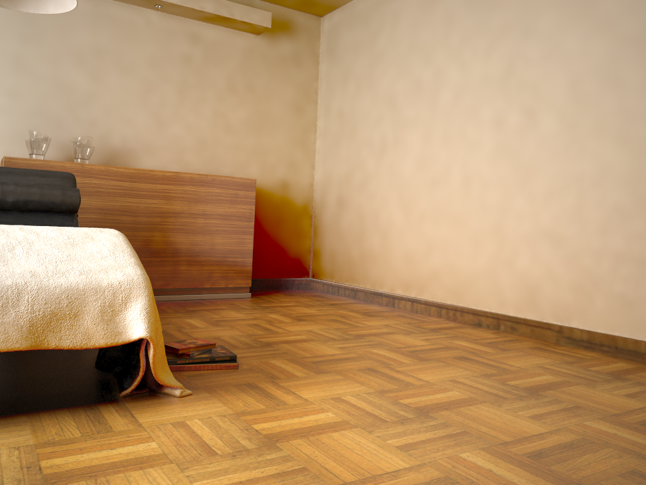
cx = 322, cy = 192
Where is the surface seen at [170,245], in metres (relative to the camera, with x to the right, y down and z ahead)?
(-1.06, 0.37, 3.87)

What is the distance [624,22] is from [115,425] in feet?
9.09

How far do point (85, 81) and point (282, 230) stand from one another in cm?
195

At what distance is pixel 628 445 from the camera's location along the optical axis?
58.9 inches

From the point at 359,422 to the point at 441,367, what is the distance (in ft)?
2.61

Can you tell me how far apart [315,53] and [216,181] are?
5.64 feet

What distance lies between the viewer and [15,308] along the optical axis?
1.51m

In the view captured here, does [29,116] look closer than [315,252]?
Yes

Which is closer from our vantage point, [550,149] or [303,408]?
[303,408]

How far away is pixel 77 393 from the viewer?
1747mm

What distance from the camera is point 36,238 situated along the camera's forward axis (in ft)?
5.96

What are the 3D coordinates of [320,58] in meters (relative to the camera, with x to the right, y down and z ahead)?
(-0.02, -1.22, 5.10)

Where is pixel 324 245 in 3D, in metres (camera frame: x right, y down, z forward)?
(0.01, 0.46, 4.83)

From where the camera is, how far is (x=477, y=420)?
5.39 ft

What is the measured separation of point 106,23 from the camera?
4.11 metres

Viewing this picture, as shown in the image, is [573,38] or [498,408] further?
[573,38]

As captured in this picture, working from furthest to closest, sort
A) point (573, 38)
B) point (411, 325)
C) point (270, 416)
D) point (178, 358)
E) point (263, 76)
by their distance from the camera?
1. point (263, 76)
2. point (411, 325)
3. point (573, 38)
4. point (178, 358)
5. point (270, 416)

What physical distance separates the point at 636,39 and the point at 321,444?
7.80ft

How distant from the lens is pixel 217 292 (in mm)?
4071

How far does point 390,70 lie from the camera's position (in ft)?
13.9

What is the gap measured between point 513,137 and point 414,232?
994mm

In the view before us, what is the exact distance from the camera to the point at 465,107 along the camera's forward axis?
11.6 feet

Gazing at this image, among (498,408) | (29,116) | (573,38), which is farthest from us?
(29,116)
